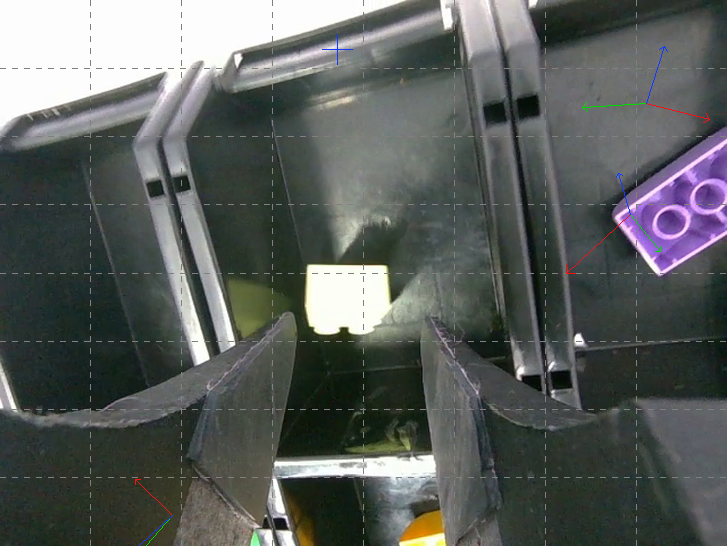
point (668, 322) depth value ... 209 millimetres
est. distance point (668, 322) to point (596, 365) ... 41 millimetres
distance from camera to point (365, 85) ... 206 millimetres
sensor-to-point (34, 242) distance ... 221 millimetres
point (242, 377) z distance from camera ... 95 millimetres
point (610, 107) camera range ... 192 millimetres
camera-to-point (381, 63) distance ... 181 millimetres
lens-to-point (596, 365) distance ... 205 millimetres
